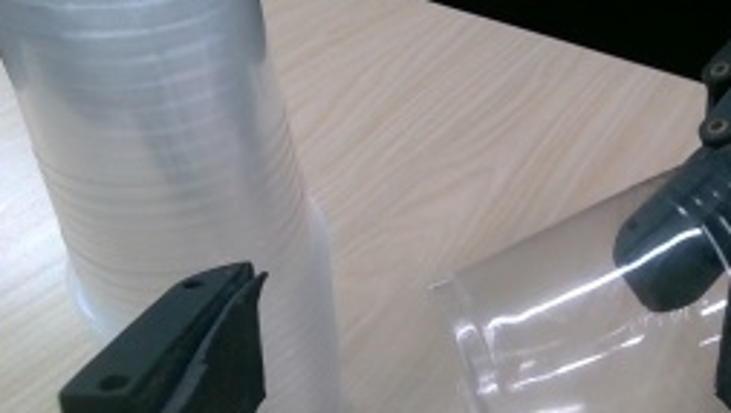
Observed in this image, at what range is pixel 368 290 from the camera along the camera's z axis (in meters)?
0.30

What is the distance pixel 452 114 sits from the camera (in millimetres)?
419

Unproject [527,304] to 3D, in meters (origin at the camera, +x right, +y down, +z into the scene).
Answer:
(0.033, 0.020, 0.124)

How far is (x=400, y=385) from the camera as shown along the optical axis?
253 millimetres

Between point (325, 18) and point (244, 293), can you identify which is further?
point (325, 18)

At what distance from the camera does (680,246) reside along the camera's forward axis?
122 mm

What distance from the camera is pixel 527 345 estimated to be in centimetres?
12.1

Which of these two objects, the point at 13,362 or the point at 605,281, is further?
the point at 13,362

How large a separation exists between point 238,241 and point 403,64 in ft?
1.13

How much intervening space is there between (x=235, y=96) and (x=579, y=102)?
1.134 feet

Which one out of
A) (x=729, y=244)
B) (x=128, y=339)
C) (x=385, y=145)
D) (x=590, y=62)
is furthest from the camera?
(x=590, y=62)

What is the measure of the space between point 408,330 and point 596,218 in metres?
0.15

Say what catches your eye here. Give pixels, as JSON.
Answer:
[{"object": "single clear ribbed plastic cup", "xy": [700, 301]}]

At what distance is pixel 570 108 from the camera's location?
0.42m

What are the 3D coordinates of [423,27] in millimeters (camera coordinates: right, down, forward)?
(49, -146, 523)

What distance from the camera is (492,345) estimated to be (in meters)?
0.12

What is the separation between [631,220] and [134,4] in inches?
4.16

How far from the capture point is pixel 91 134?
13.4 centimetres
